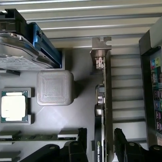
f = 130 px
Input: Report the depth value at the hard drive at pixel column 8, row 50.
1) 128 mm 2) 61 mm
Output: 1
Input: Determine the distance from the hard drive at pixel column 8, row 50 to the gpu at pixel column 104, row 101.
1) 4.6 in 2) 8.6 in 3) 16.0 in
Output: 1
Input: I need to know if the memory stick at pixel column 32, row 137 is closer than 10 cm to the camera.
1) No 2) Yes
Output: 1
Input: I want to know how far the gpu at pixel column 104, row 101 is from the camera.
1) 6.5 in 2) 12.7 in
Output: 1
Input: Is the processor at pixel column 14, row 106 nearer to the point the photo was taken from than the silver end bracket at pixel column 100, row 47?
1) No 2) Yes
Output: 1
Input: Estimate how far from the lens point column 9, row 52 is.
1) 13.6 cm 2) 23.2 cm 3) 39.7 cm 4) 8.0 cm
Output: 1
